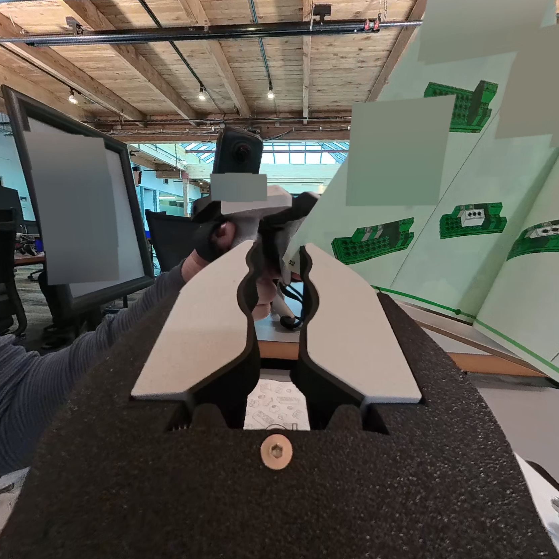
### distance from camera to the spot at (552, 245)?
17.4 cm

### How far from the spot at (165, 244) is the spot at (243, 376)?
86.5 cm

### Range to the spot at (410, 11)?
294.3 cm

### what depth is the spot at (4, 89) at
33.1 cm

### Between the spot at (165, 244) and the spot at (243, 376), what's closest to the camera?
the spot at (243, 376)

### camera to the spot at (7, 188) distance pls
281.2 cm

